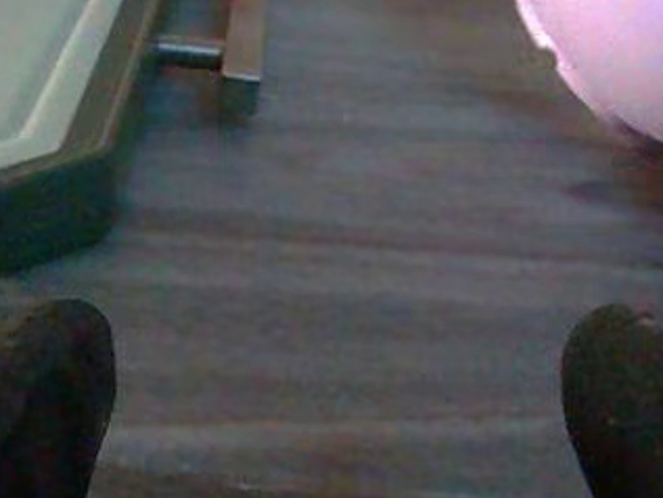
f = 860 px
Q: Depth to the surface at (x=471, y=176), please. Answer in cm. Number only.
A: 26
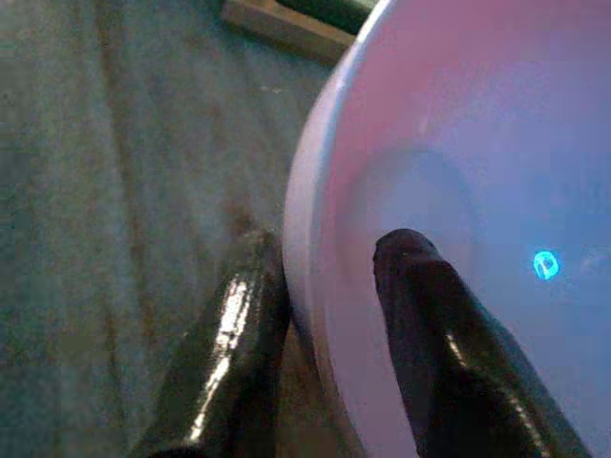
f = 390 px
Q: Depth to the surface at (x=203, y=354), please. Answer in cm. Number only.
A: 6
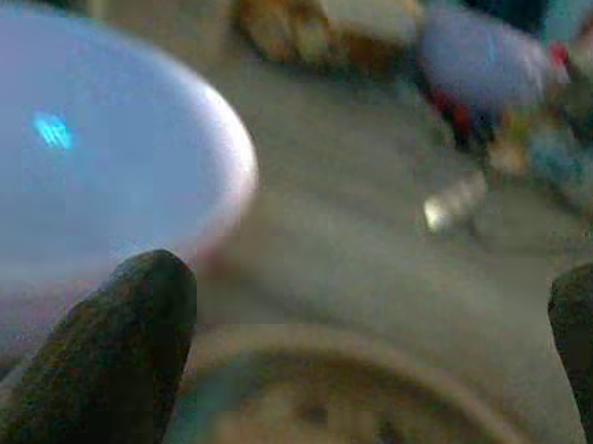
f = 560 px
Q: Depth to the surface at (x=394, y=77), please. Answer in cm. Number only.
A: 45
